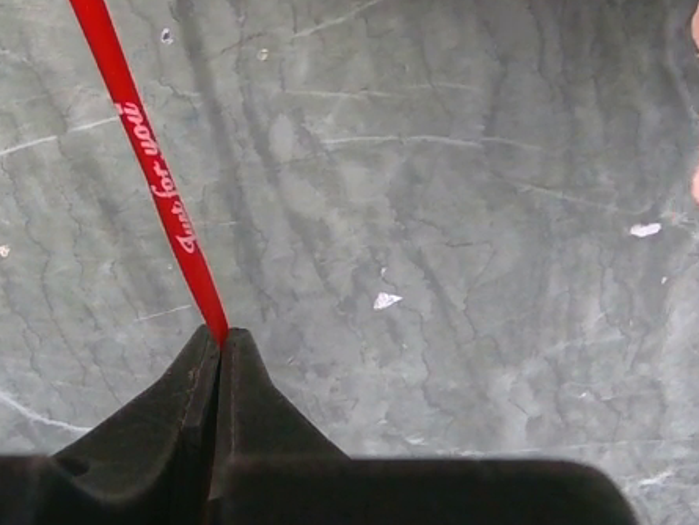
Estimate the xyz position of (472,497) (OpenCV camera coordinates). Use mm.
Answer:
(6, 11, 33)

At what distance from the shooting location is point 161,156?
13.6 centimetres

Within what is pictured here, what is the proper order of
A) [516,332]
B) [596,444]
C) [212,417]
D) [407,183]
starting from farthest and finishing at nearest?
[596,444] > [516,332] > [407,183] > [212,417]

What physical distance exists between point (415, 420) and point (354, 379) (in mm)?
24

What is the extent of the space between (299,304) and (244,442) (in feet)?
0.263

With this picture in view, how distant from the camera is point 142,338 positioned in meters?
0.155

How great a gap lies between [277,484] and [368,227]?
0.127 metres

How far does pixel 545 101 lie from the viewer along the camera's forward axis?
157mm

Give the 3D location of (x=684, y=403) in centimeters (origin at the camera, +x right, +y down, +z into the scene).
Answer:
(9.6, 4.1, 21.4)

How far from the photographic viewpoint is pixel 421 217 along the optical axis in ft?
0.529

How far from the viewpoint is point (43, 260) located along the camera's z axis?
5.48 inches

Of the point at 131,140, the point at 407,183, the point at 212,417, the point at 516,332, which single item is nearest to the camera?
the point at 212,417

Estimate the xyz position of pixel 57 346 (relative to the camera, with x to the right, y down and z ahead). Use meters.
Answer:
(-0.067, 0.019, 0.149)

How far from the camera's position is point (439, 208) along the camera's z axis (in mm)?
161

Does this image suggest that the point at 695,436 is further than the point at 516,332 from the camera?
Yes

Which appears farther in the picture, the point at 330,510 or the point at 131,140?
the point at 131,140

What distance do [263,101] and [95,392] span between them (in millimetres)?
80

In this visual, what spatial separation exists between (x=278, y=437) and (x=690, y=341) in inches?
6.13

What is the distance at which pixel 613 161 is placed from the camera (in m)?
0.169

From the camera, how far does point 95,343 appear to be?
0.497 ft

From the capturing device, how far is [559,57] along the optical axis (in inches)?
6.01

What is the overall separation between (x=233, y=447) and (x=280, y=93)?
0.264 feet

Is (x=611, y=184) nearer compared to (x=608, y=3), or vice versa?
(x=608, y=3)
